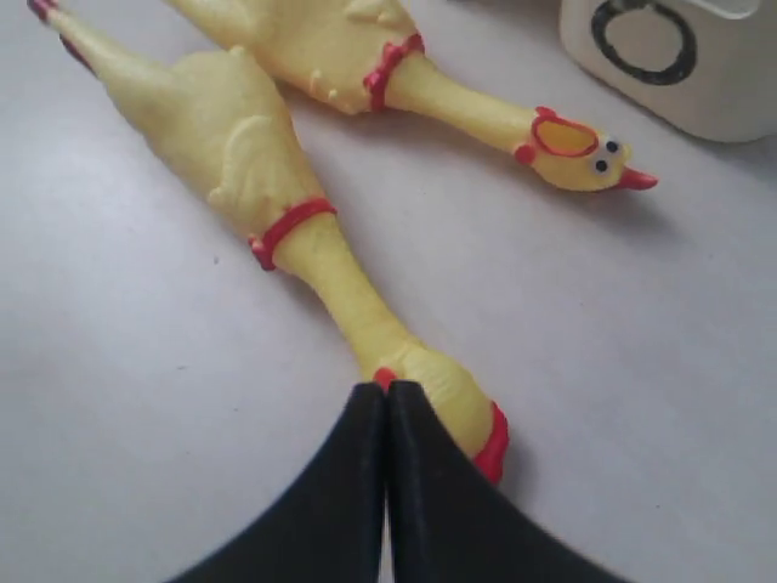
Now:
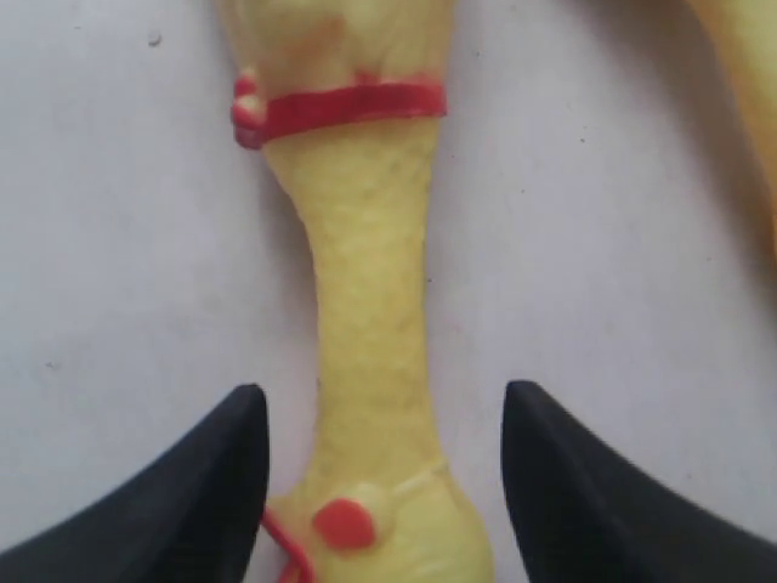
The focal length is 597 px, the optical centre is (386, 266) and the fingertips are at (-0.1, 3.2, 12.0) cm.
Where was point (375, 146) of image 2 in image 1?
[306, 231]
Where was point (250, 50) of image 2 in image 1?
[246, 228]
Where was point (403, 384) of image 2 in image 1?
[375, 313]
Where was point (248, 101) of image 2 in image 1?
[255, 244]
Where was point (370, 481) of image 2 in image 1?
[384, 357]
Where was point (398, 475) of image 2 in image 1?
[394, 350]
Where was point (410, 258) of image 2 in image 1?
[348, 265]
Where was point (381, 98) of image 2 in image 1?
[297, 212]
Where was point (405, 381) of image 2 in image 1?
[375, 312]
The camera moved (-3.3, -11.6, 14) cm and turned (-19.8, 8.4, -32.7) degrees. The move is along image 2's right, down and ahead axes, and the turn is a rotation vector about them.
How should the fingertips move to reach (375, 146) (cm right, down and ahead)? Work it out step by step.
Same point in image 1: (306, 231)
Lens distortion: small
Without the rotation = (306, 231) rotated by (19.8, -8.4, 32.7) degrees = (305, -53)
Shift in y = -53 - 146 = -199 px
Pixels from centre = -53 - 266 = -319 px
Depth = (focal length * move down - pixels from centre * move ahead) / shift = (597 * (-11.6) - (-319) * 14) / (-199) = (-6925.2 - (-4466)) / (-199) = -2459.2 / (-199) = 12.4 cm
Right of the camera = (x - centre x) * depth / focal length = (375 - 386) * 12.4 / 597 = -0.2 cm
Down from the camera = (y - centre y) * depth / focal length = (146 - 266) * 12.4 / 597 = -2.5 cm
From the fingertips = (right, down, depth) - fingertips = (-0.2, -2.5, 12.4) - (-0.1, 3.2, 12.0) = (-0.1, -5.7, 0.4) cm
Between the fingers? no
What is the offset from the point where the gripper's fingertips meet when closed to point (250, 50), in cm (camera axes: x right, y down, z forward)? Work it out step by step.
Same point in image 1: (246, 228)
Lens distortion: small
Without the rotation = (246, 228) rotated by (19.8, -8.4, 32.7) degrees = (247, -100)
Shift in y = -100 - 50 = -150 px
Pixels from centre = -100 - 266 = -366 px
Depth = (focal length * move down - pixels from centre * move ahead) / shift = (597 * (-11.6) - (-366) * 14) / (-150) = (-6925.2 - (-5124)) / (-150) = -1801.2 / (-150) = 12.0 cm
Right of the camera = (x - centre x) * depth / focal length = (250 - 386) * 12.0 / 597 = -2.7 cm
Down from the camera = (y - centre y) * depth / focal length = (50 - 266) * 12.0 / 597 = -4.3 cm
From the fingertips = (right, down, depth) - fingertips = (-2.7, -4.3, 12.0) - (-0.1, 3.2, 12.0) = (-2.6, -7.5, 0.0) cm
Between the fingers? no
